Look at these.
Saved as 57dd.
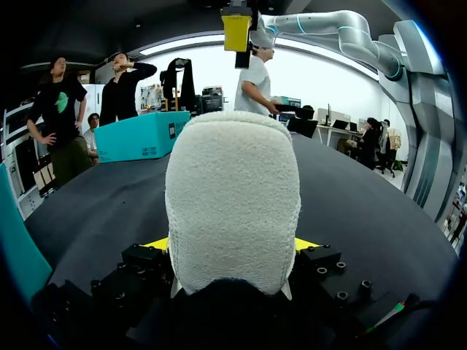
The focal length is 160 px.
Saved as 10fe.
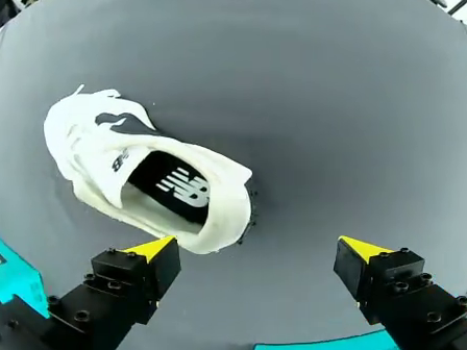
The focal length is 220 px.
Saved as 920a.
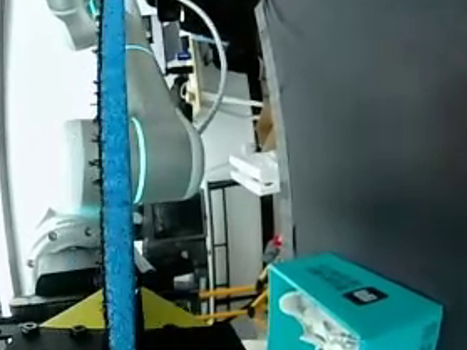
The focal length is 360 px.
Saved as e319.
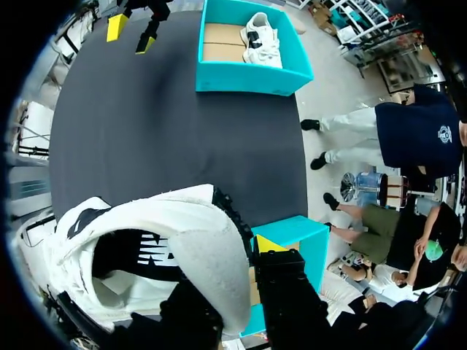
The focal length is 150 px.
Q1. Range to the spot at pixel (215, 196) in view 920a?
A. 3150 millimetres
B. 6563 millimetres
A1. A.

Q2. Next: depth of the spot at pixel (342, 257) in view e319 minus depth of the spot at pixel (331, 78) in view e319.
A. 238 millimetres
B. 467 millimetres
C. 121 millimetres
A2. A.

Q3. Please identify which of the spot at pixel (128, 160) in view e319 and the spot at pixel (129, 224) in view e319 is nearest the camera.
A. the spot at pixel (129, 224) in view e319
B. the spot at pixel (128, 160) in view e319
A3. A.

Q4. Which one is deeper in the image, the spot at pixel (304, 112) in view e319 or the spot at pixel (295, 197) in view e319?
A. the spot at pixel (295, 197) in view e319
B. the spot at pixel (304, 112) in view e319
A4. B.

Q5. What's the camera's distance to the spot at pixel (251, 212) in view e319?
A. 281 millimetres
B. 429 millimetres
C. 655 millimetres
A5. B.

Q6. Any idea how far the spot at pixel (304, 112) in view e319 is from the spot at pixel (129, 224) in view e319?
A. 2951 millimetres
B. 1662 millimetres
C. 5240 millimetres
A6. B.

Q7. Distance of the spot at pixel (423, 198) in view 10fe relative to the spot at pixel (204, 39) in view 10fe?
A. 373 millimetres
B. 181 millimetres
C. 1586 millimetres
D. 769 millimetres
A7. A.

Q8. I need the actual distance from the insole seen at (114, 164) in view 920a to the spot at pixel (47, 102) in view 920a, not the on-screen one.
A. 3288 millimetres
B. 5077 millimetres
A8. A.

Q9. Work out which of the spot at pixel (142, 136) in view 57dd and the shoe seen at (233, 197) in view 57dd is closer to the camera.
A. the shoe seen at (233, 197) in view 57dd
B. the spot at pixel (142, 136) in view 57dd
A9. A.

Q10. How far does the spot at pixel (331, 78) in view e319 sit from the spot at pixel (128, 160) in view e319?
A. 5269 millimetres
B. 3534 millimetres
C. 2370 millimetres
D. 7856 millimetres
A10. C.

